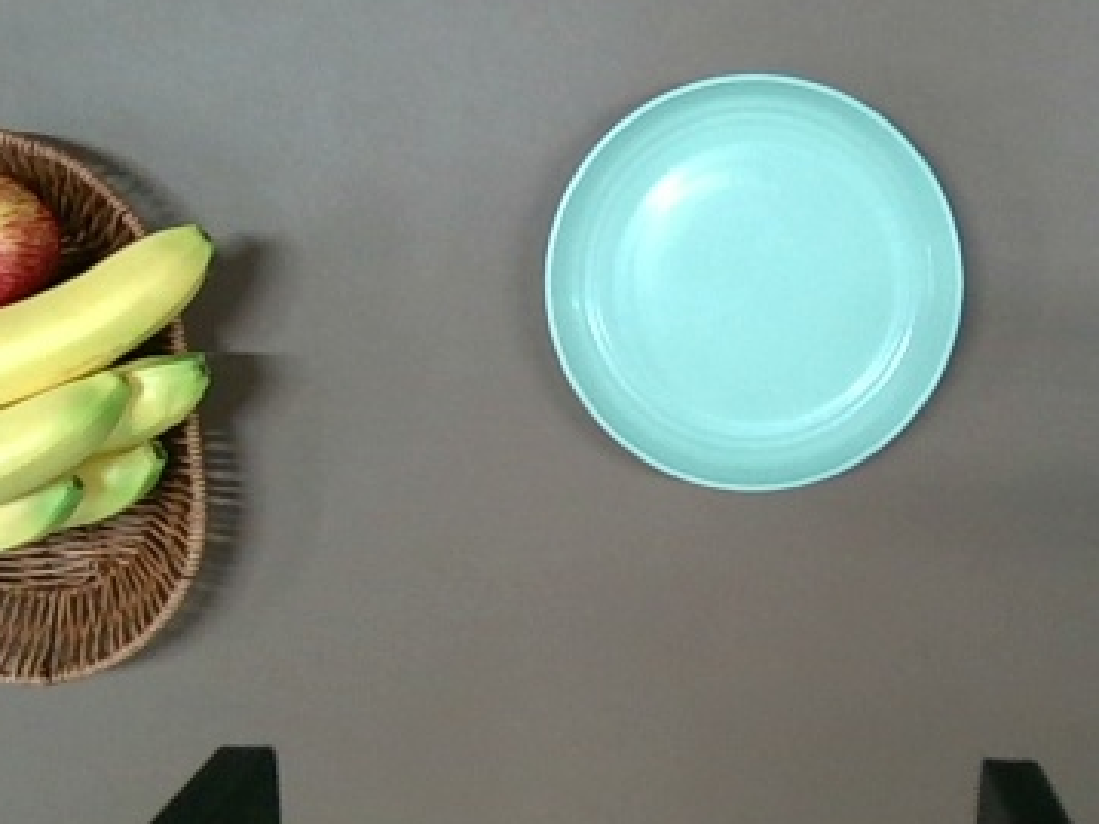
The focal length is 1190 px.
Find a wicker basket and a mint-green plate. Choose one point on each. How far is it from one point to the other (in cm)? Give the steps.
Wicker basket: at (65, 608), depth ≈ 61.9 cm
Mint-green plate: at (751, 258), depth ≈ 58.5 cm
Offset in the image plane ≈ 40.1 cm
Depth offset = 61.9 - 58.5 = 3.4 cm
Straight-line distance = sqrt(offset in the image plane^2 + depth offset^2) = sqrt(40.1^2 + 3.4^2) = 40.2 cm
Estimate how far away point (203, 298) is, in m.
0.600
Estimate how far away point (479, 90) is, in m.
0.580
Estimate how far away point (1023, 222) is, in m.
0.584
